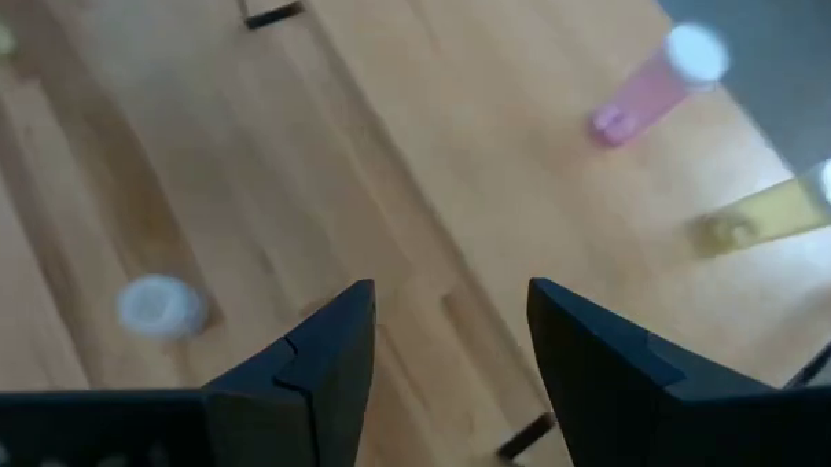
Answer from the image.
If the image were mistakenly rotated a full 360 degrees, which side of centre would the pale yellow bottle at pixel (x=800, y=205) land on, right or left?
right
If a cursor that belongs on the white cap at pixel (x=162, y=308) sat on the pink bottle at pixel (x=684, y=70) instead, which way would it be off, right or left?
right
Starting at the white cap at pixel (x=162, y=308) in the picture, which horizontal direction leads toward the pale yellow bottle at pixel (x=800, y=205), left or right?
right
